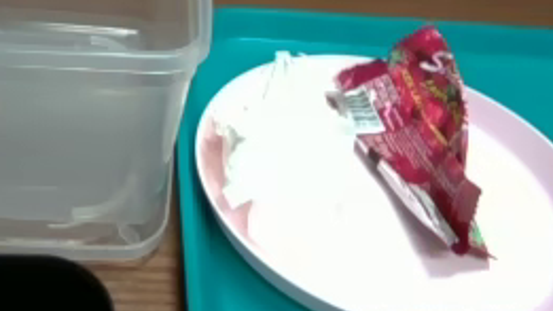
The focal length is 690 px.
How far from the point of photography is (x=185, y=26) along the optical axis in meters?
0.27

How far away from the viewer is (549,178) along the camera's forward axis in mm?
367

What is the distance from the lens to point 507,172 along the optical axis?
376mm

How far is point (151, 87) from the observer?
23.8cm

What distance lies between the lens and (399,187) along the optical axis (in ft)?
1.14

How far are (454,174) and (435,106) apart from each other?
0.05 m

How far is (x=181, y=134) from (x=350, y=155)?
0.09m

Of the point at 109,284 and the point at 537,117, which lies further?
the point at 537,117

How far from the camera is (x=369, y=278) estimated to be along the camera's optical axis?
0.31 metres

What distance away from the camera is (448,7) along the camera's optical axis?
21.19 inches

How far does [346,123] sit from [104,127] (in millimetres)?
166

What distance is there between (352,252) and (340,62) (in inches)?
5.05

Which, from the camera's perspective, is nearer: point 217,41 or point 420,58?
point 420,58

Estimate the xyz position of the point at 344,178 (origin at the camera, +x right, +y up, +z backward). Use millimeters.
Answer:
(32, -11, -353)

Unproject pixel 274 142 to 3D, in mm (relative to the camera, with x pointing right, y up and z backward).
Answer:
(-2, 7, -358)

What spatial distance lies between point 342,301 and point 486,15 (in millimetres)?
319

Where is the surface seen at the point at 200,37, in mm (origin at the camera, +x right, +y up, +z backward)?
(-27, 41, -239)

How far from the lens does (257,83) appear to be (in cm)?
37.3

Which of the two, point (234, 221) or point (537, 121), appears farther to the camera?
point (537, 121)

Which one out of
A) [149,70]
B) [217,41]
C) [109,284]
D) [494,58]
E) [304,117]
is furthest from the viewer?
[494,58]

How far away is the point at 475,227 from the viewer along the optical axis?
0.34m

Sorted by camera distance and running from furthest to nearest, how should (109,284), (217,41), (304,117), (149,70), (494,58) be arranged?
(494,58), (217,41), (304,117), (109,284), (149,70)

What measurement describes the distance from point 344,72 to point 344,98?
0.02 meters
